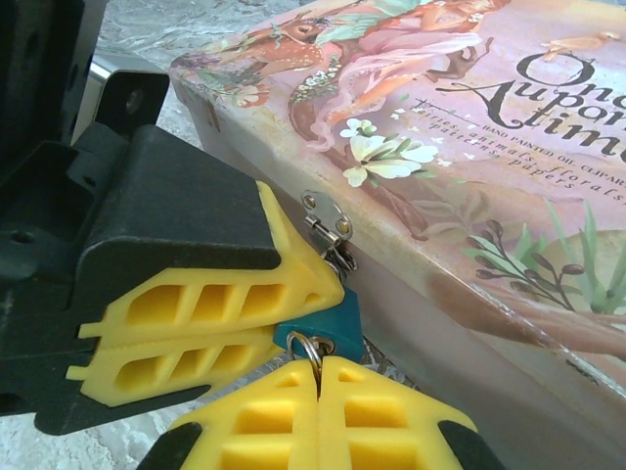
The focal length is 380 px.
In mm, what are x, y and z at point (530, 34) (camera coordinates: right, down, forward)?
(96, -89, 167)

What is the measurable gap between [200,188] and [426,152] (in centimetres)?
7.5

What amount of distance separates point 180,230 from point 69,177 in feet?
0.082

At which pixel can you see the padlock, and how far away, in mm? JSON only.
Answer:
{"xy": [333, 321], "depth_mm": 107}

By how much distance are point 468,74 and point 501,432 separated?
0.132 metres

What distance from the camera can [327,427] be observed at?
0.063 metres

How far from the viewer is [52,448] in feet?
0.511

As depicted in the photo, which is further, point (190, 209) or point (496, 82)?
point (496, 82)

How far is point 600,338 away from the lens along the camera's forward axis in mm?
80

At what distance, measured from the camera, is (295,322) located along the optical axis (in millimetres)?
100

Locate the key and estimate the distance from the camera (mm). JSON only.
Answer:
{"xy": [311, 351], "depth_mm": 95}

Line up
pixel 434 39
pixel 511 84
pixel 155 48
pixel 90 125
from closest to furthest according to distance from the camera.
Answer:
pixel 90 125, pixel 511 84, pixel 434 39, pixel 155 48

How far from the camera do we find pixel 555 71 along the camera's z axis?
0.480ft

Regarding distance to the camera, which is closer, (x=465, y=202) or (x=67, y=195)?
(x=67, y=195)

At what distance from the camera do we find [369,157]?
0.410 ft

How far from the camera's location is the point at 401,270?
0.360 feet

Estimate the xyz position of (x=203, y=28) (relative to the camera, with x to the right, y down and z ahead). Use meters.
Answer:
(-0.124, -0.231, 0.424)

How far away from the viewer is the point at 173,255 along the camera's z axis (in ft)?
0.211

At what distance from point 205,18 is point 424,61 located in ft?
1.244
